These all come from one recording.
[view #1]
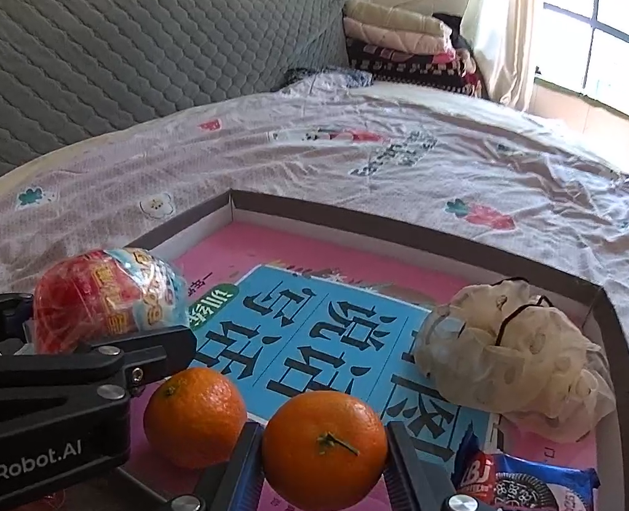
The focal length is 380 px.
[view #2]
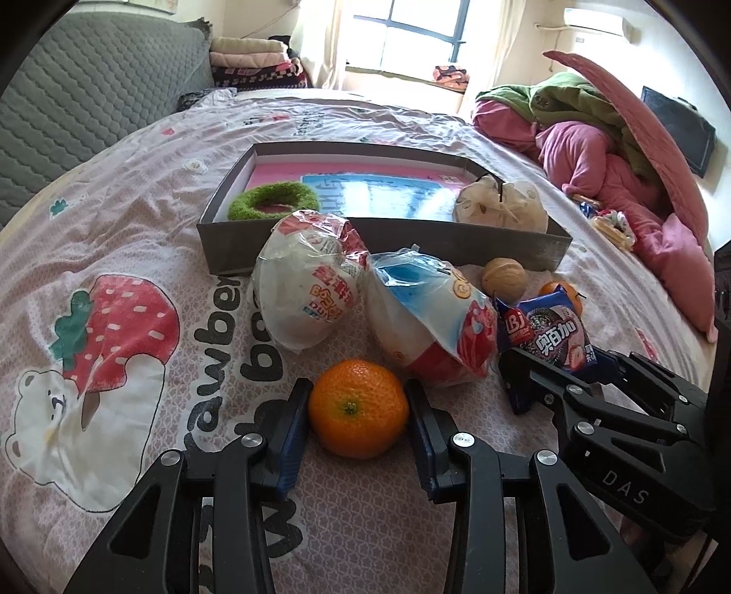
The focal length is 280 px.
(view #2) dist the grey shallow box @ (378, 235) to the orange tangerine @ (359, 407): 4.3 in.
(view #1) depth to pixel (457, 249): 10.0 in.
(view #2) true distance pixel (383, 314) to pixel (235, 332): 3.1 in.
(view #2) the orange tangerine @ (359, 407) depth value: 3.7 in.
